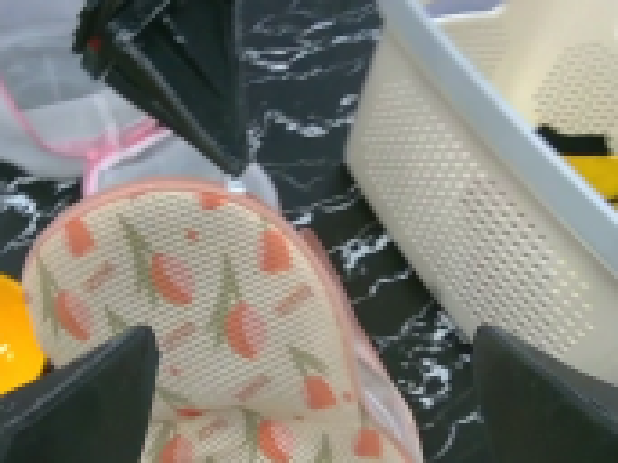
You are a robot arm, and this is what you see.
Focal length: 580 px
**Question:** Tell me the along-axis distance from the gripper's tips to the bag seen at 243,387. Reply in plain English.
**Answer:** Roughly 63 mm ahead of the tips.

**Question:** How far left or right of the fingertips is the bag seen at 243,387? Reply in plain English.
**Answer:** Around 36 mm left.

